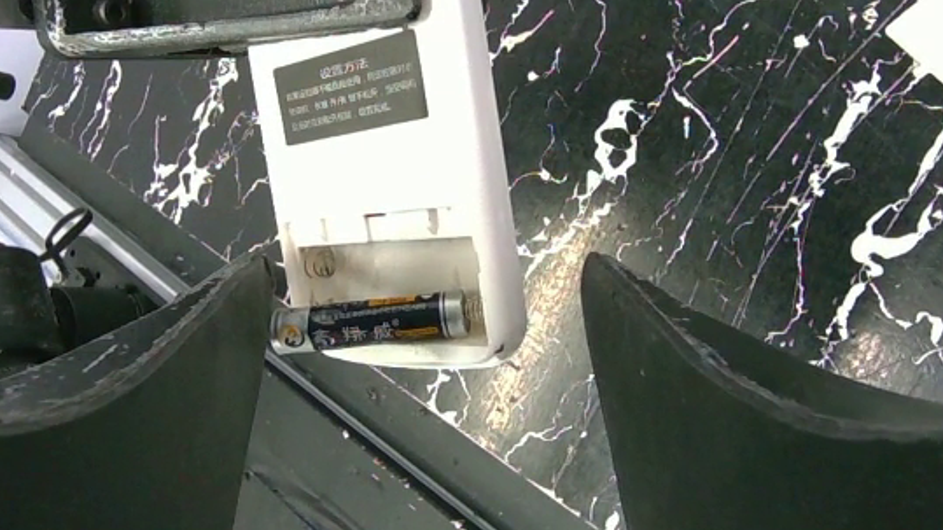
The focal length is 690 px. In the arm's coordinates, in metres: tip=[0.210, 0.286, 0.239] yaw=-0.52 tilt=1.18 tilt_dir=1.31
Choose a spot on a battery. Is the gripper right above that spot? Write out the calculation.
Battery: at (436, 317)
Where the gripper would land: (429, 275)
Offset right in the picture: about 0.008 m
Offset up in the picture: about -0.009 m
Picture right, in the arm's axes = (cos(yaw), sin(yaw)) = (cos(-0.52), sin(-0.52)) = (0.868, -0.497)
Picture up, in the arm's axes = (-sin(yaw), cos(yaw)) = (0.497, 0.868)
Move = offset right * picture right + offset up * picture up = 0.008 * (0.868, -0.497) + (-0.009) * (0.497, 0.868) = (0.002, -0.012) m
New position = tip + move = (0.210, 0.286) + (0.002, -0.012) = (0.212, 0.274) m
Length of the move = sqrt(0.002^2 + (-0.012)^2) = 0.012 m
Lined up (within 0.02 m)? 0.012 < 0.02, so yes
